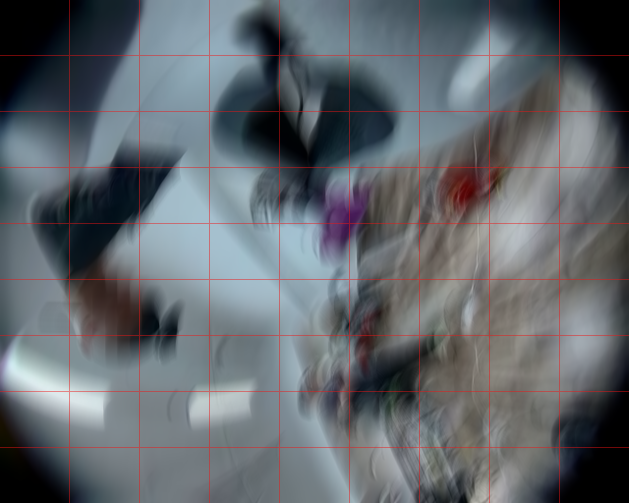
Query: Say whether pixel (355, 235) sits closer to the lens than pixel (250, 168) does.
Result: nope
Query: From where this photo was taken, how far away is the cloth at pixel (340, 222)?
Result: 31.8 cm
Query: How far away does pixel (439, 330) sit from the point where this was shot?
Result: 117.1 cm
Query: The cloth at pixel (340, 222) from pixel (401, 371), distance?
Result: 163.0 cm
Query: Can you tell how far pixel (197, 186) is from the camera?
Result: 96.0 cm
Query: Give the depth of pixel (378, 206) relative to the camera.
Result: 152.3 cm
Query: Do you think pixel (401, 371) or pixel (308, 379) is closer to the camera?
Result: pixel (401, 371)
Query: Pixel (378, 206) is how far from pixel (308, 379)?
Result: 368.8 cm
